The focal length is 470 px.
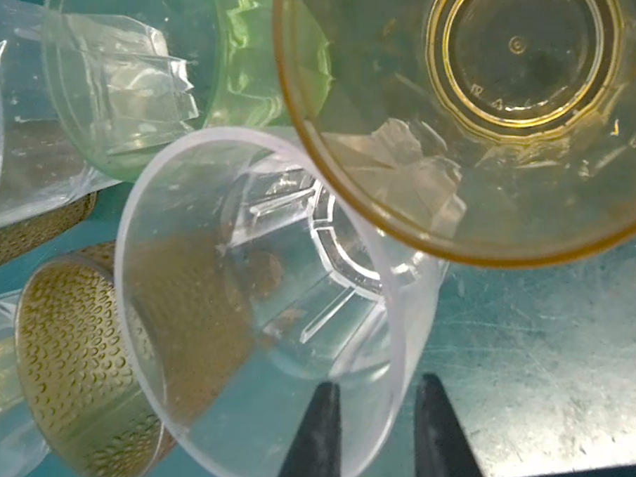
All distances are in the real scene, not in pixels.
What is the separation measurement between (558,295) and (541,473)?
2.55 inches

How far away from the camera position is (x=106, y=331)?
0.611 feet

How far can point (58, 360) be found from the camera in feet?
0.615

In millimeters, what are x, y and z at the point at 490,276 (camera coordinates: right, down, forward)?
(66, 12, 179)

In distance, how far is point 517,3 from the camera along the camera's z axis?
0.139 metres

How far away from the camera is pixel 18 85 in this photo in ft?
0.510

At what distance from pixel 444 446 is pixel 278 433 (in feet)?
0.235

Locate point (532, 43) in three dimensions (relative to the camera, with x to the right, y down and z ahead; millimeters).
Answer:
(71, -59, 141)

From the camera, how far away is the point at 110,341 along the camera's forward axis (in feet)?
0.617

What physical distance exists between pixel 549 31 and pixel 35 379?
0.673 ft

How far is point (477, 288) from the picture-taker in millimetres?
182

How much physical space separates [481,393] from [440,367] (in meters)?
0.017

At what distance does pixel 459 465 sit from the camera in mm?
77

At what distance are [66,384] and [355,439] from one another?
0.388 feet

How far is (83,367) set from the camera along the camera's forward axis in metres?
0.189

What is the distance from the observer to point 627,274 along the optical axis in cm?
15.4

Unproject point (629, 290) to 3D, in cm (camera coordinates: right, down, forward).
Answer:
(10.5, 1.6, 15.5)
